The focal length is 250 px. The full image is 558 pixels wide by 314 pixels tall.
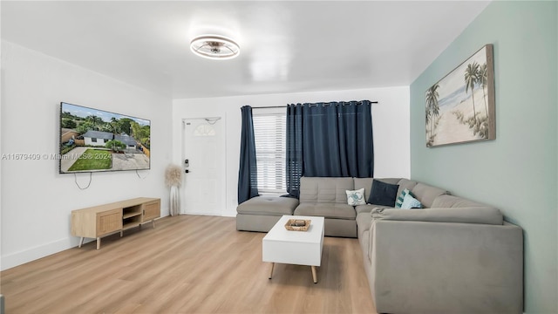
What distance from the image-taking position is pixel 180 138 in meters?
5.45

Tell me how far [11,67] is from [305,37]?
3236 mm

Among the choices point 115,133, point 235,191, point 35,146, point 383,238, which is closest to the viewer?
point 383,238

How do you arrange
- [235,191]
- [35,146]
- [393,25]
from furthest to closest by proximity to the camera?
[235,191], [35,146], [393,25]

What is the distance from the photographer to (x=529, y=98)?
66.7 inches

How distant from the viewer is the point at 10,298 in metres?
2.16

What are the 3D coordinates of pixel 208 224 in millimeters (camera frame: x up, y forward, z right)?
(-1226, 4570, -1274)

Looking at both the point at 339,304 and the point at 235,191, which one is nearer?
the point at 339,304

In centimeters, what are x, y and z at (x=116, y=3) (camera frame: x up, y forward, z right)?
(124, 204, -132)

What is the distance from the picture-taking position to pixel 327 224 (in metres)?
3.79

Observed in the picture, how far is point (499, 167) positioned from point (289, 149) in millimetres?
3227

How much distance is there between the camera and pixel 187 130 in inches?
216

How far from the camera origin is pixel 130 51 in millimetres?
2947

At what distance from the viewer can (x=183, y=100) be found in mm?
5441

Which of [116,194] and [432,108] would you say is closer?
[432,108]

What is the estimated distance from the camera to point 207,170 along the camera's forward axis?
5.38 metres

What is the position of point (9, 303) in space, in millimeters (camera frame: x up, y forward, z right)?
(-1218, 2100, -2250)

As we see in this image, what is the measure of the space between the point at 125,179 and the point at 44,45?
2.16 m

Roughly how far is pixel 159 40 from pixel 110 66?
131 cm

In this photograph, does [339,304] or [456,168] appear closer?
[339,304]

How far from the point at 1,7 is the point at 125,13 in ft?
3.19

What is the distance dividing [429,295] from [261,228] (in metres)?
2.66

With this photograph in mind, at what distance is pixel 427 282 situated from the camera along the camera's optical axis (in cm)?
184
